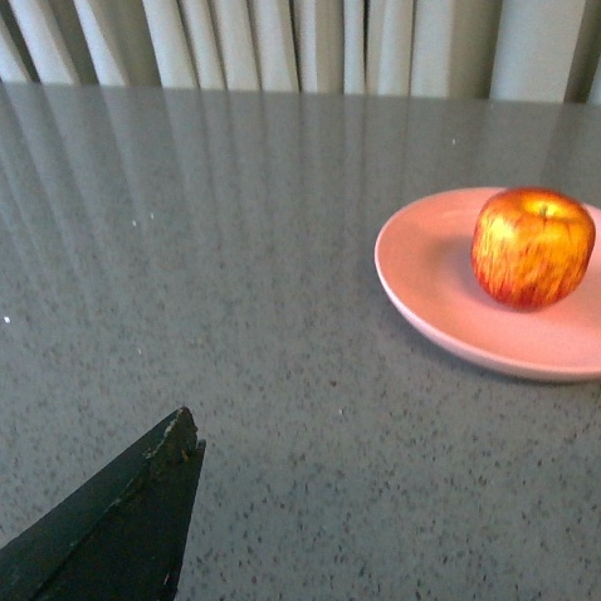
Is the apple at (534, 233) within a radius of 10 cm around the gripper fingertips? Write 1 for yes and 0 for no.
0
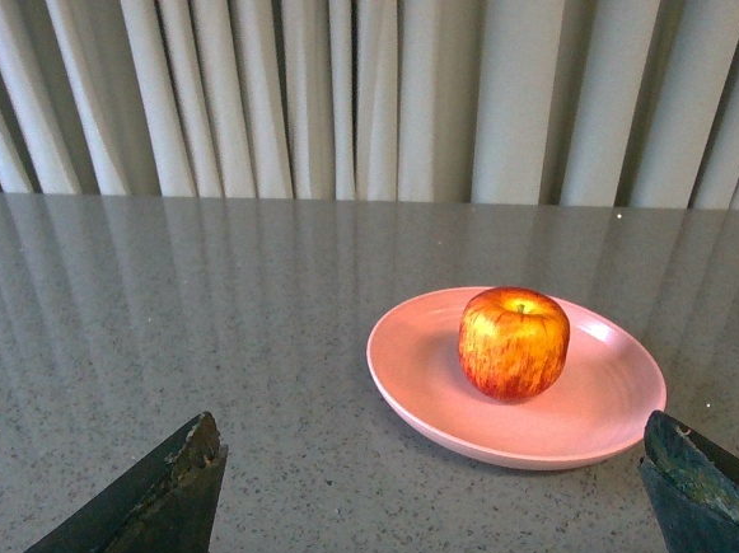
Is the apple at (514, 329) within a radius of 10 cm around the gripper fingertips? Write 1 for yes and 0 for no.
0
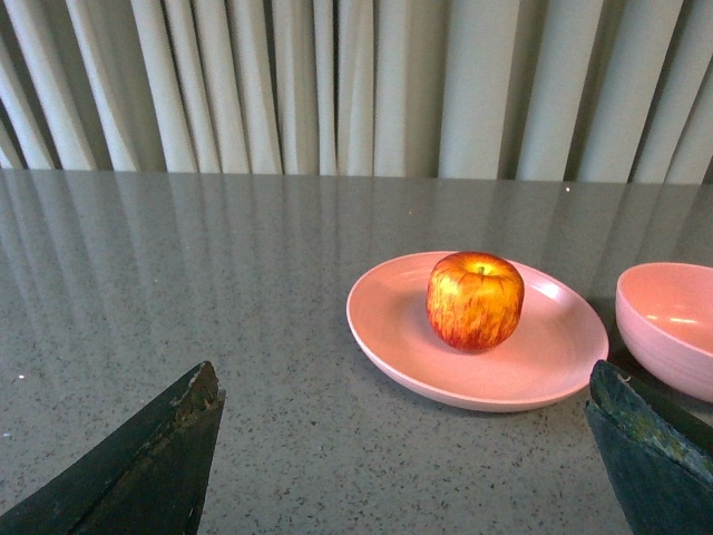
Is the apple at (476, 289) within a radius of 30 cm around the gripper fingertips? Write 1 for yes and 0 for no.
1
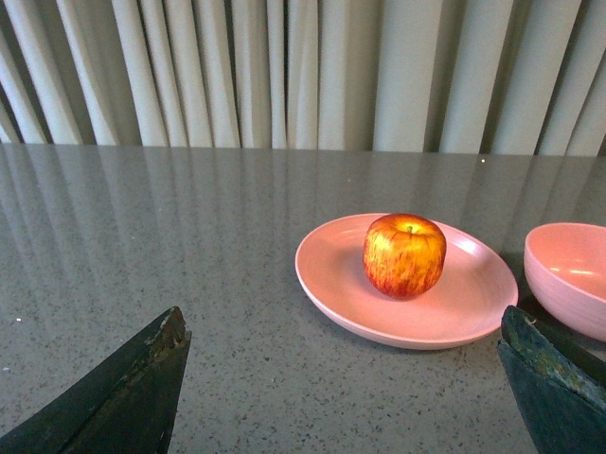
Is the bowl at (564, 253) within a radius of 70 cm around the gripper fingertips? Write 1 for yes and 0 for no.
1
